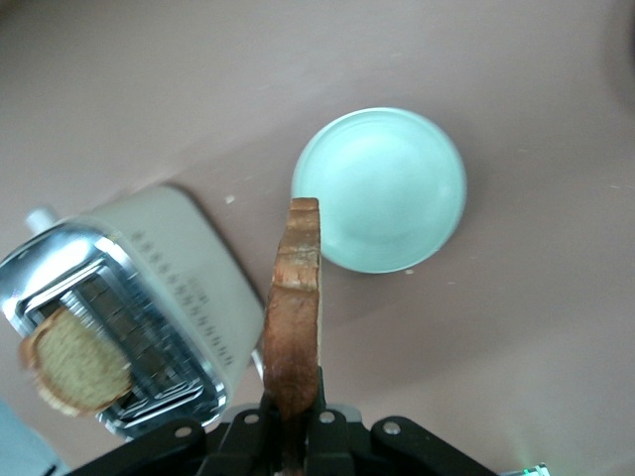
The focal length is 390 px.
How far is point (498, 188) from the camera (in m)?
0.459
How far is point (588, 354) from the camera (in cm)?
52.1
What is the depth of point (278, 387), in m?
0.124
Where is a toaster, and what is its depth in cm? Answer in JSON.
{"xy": [140, 265], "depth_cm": 34.5}
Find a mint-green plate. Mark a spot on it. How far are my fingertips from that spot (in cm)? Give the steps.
Where the fingertips would meet: at (296, 387), depth ≈ 16.4 cm
Mint-green plate: at (384, 173), depth ≈ 45.9 cm
Forward = object depth - fingertip depth = 45.9 - 16.4 = 29.5 cm
Right of the fingertips ≈ 8.6 cm
Down from the fingertips ≈ -14.5 cm
Total distance = √(forward² + right² + down²) = √(29.5² + 8.6² + (-14.5)²) = 34.0 cm
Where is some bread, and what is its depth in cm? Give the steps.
Location: (80, 369)
Edge pixels: (37, 327), (111, 404)
Size in the image = √((111 - 37)² + (404 - 327)²) = 107 px
True size ≈ 10.1 cm
Distance = focal length × true size / size in the image = 390 × 10.1 / 107 = 36.8 cm
